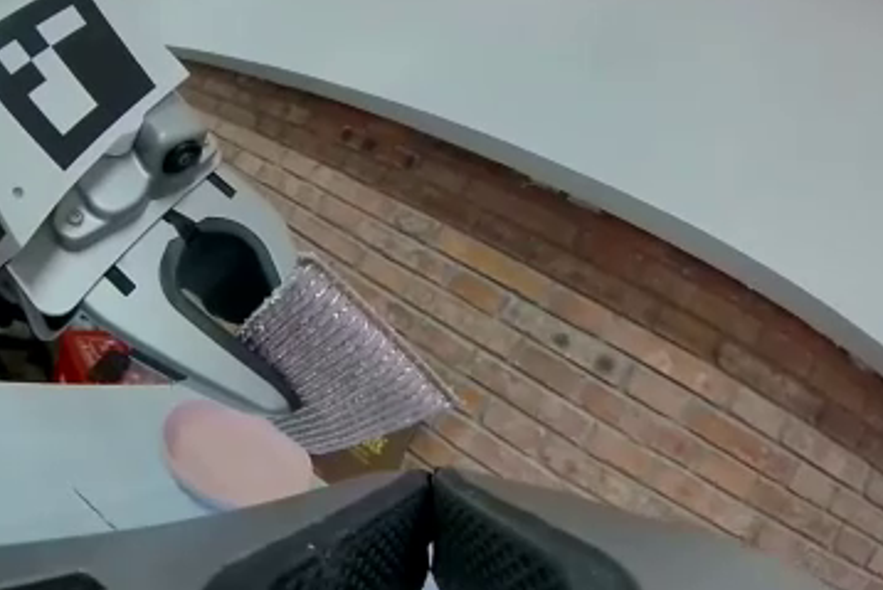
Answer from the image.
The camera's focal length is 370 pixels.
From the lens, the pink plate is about 553 millimetres away.
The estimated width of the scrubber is 79 millimetres.
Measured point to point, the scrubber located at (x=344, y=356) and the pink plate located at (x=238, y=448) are 556 millimetres apart.
